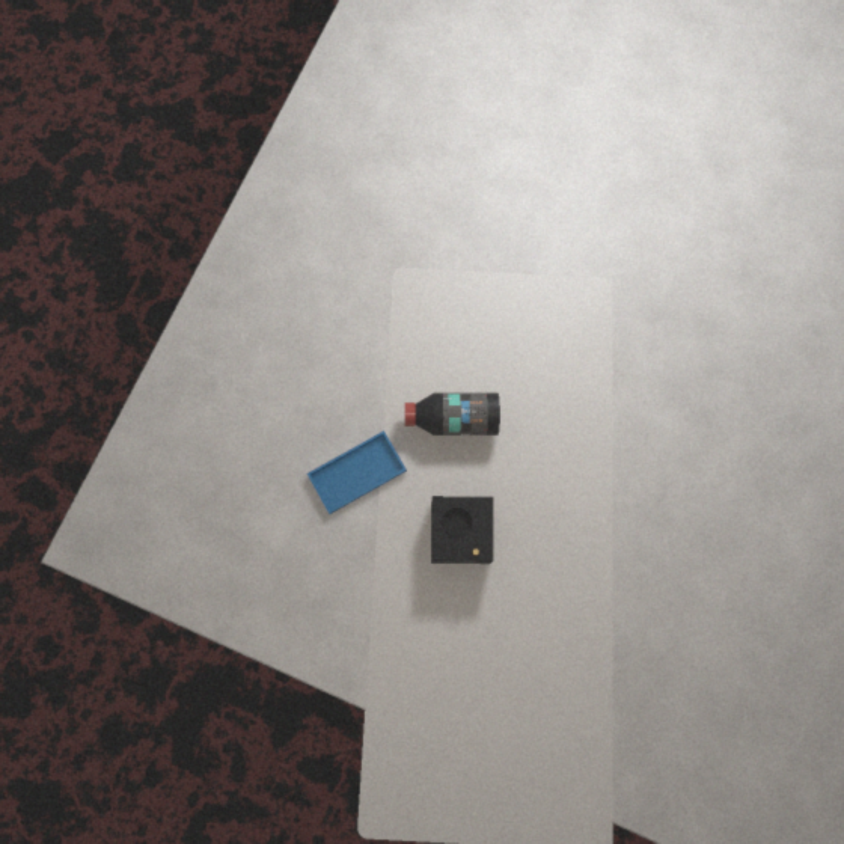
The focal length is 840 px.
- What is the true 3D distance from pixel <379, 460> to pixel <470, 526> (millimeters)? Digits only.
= 148
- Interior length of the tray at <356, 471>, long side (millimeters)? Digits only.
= 104
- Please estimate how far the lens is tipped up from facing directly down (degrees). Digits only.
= 13
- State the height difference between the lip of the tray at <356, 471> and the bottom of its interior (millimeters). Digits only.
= 8
